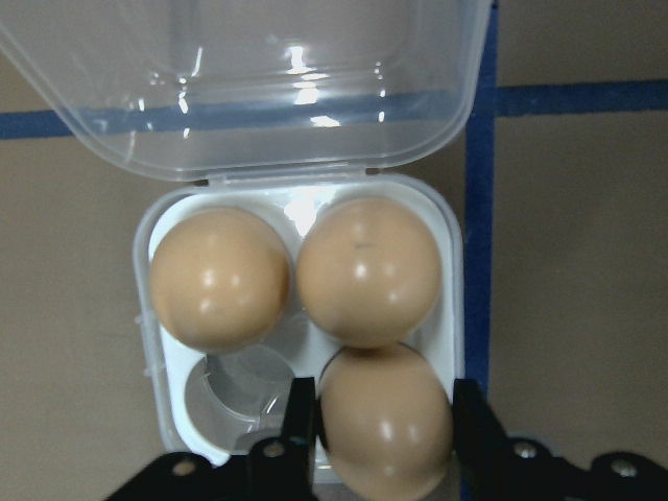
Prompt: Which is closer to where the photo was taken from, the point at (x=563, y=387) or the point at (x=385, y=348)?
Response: Should be the point at (x=385, y=348).

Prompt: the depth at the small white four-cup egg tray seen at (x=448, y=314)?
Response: Around 6.0 inches.

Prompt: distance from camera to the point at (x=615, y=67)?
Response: Roughly 6.4 inches from the viewpoint.

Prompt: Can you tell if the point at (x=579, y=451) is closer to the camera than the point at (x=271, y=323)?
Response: no

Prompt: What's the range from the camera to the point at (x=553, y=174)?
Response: Depth: 6.8 inches.

